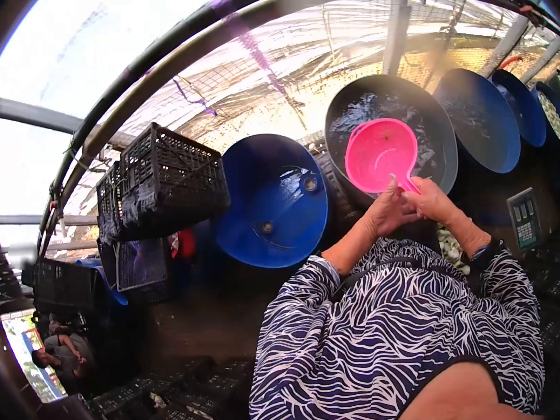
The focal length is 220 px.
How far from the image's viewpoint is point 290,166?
1.295 meters

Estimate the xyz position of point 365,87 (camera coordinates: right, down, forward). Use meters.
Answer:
(0.398, -0.581, 0.837)

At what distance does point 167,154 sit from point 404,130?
0.709 meters

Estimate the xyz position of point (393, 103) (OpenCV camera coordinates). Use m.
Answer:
(0.534, -0.507, 0.827)

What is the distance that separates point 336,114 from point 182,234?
108.8cm

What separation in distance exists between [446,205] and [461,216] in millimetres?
34

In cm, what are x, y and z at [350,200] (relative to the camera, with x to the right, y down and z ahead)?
(40.8, -5.3, 119.6)

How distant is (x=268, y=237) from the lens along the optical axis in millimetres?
1290

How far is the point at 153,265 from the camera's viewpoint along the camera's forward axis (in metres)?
1.040

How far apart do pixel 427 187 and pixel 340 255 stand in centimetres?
20.8

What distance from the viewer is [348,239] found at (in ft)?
1.279

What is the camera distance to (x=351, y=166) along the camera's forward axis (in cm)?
54.1

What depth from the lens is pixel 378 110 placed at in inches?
33.89

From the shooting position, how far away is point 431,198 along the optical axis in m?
0.312

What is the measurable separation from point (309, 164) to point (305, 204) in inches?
9.87

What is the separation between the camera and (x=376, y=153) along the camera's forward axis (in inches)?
21.00

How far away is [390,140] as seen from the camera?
0.499 meters
